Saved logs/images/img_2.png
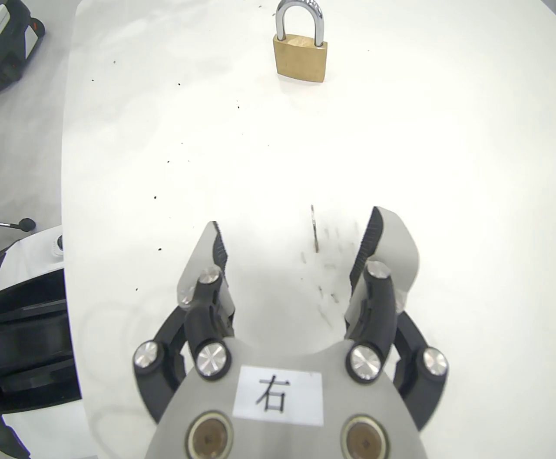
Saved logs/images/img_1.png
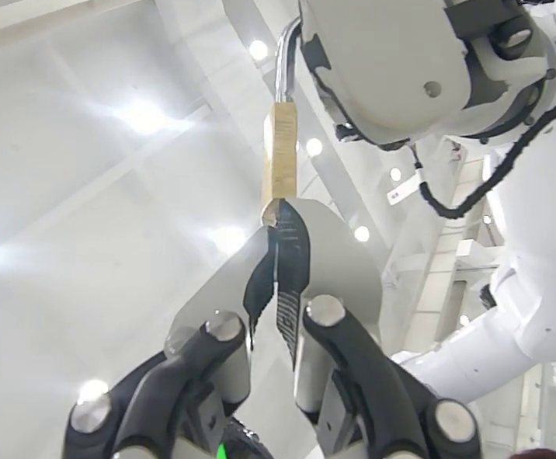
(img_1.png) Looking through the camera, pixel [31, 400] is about 297.0 centimeters away.
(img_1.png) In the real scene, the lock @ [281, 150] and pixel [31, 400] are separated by 379.1 centimeters, point to point.
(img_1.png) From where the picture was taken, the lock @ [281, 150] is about 12.8 centimeters away.
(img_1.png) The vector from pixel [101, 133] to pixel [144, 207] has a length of 87.1 centimeters.
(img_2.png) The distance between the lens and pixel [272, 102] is 18.0 centimeters.
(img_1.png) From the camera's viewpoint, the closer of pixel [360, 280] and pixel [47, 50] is pixel [360, 280].
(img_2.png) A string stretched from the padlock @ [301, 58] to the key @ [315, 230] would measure 14.3 centimeters.
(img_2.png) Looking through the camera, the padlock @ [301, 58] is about 16.9 centimeters away.
